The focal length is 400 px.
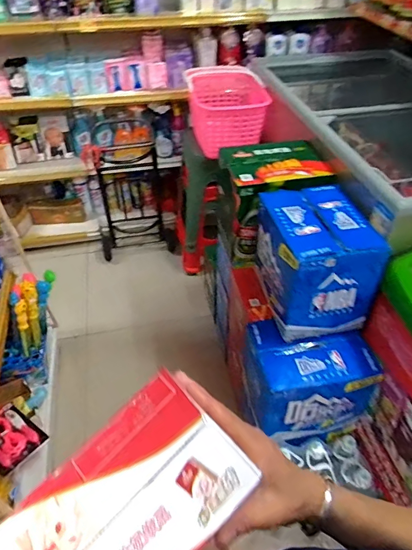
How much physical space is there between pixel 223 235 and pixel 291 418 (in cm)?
61.1

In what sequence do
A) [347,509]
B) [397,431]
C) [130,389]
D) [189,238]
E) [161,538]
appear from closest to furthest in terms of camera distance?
[161,538] → [347,509] → [397,431] → [130,389] → [189,238]

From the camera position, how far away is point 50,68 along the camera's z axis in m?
1.820

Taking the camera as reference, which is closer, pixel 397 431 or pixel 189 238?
pixel 397 431

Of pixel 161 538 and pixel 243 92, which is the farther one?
pixel 243 92

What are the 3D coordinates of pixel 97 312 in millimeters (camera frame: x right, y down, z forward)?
(-532, 182, 1946)

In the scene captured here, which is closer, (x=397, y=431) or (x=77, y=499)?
(x=77, y=499)

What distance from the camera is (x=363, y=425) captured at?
1156 millimetres

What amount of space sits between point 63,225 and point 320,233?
165.3 cm

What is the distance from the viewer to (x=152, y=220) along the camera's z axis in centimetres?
229.3

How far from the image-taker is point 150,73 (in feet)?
6.299

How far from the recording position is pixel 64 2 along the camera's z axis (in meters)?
1.647

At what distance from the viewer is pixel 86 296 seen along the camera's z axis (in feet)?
6.836

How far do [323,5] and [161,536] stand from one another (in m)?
2.295

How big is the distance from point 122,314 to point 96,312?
0.150 m

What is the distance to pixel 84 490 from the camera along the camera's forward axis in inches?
11.30

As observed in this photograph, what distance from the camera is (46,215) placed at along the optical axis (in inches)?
86.68

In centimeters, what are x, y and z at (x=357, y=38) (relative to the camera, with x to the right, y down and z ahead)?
(71.7, -112.0, 189.1)

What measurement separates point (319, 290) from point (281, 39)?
157.8 cm

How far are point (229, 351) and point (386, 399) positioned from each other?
609 mm

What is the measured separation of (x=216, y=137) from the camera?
162.2 centimetres

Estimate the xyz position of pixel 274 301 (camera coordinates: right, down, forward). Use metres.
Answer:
(0.188, 0.074, 1.098)

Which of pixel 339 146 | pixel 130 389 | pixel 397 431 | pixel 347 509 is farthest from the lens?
pixel 130 389
